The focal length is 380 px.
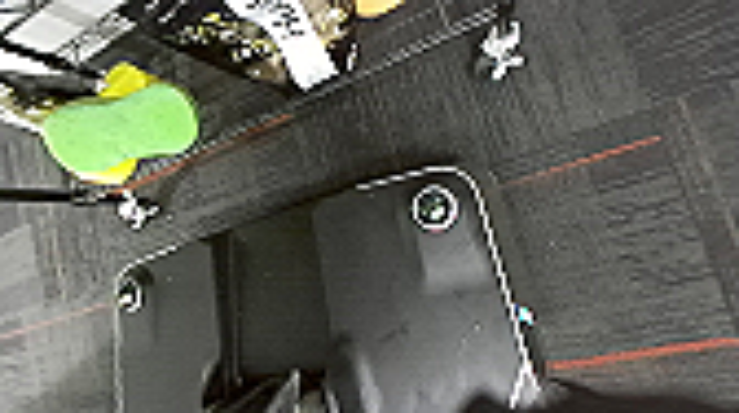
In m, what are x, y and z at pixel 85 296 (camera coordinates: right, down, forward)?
(-0.759, 0.243, 1.062)

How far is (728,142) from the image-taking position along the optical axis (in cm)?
52.8

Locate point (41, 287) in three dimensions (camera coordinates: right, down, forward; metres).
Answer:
(-0.936, 0.232, 1.126)

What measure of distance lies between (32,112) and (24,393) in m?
0.89

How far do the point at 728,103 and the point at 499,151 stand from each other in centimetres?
30.7

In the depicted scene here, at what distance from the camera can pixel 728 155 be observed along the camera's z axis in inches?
20.71

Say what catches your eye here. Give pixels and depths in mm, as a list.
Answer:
- dark carpet floor (662, 221): 551 mm

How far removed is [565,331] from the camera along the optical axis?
59.8 centimetres

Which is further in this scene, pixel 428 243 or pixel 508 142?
pixel 508 142

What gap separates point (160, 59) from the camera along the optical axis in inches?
35.57

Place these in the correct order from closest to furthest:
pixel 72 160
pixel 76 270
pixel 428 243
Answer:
1. pixel 428 243
2. pixel 72 160
3. pixel 76 270

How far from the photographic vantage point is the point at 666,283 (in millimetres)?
549

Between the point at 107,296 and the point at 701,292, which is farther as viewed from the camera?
the point at 107,296

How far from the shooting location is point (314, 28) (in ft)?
1.61

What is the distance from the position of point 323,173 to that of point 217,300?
347 mm

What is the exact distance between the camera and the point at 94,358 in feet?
3.20

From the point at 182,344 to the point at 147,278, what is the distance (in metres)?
0.14

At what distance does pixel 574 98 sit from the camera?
0.62 metres
